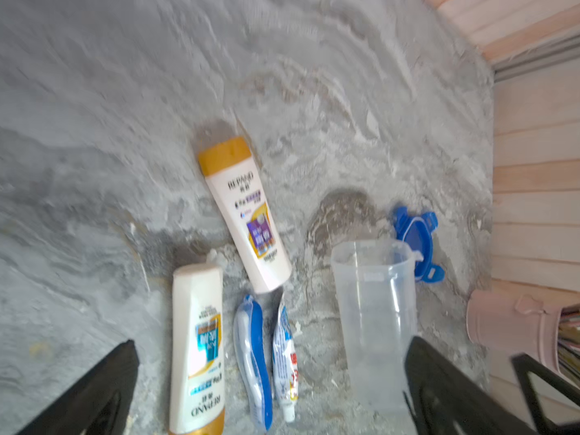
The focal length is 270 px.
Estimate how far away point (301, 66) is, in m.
0.276
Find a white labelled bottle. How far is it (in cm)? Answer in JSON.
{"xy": [197, 413], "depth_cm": 19.0}
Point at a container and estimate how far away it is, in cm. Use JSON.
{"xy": [229, 168], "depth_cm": 20.3}
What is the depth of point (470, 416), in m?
0.064
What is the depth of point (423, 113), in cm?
40.7
